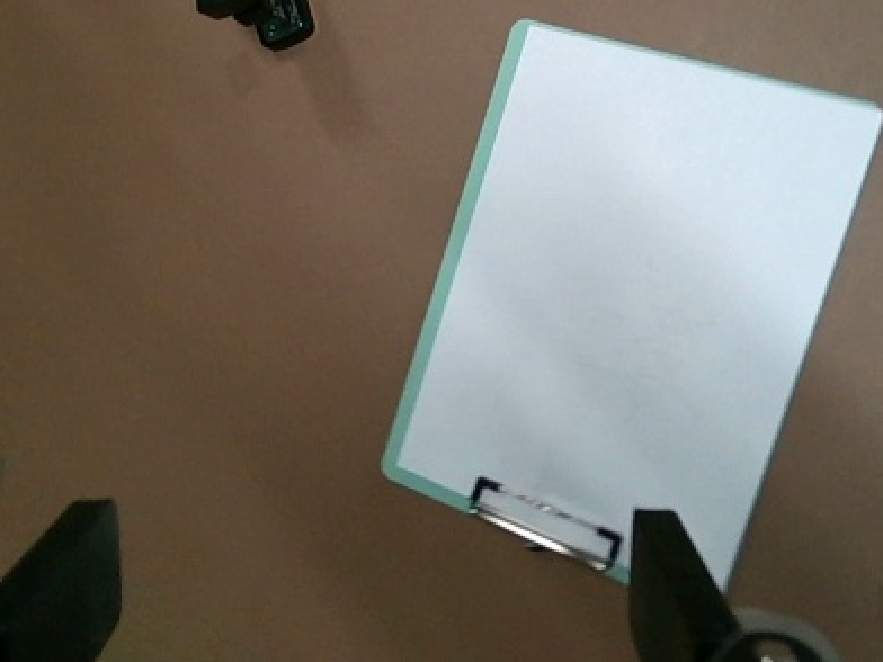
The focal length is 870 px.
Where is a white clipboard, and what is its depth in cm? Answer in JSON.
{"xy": [656, 206], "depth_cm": 51.6}
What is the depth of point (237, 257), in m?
0.615
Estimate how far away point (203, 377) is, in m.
0.622
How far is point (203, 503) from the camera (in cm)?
62.0
